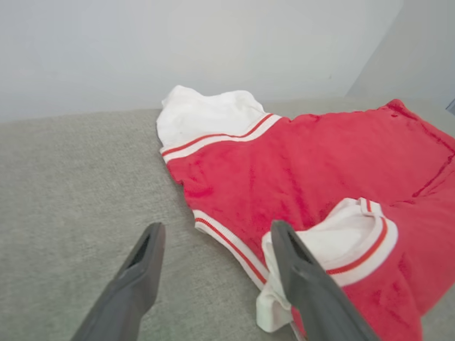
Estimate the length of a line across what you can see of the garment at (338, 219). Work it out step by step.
Physical span ≈ 32.9 cm
Opposite edges: (161, 111), (449, 287)
Span in the image = sqrt((449 - 161)^2 + (287 - 111)^2) = 338 px
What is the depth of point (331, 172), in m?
0.298
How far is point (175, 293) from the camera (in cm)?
18.3
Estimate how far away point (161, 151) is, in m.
0.276
